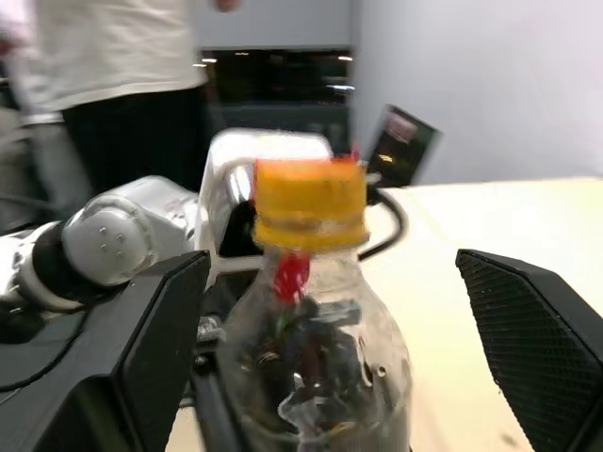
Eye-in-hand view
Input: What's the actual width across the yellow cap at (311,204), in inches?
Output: 1.0 inches
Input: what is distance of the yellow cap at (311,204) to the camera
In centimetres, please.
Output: 7.7 centimetres
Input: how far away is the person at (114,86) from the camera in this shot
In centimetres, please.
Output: 84.4 centimetres
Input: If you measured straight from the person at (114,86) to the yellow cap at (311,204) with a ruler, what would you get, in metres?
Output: 0.935 metres
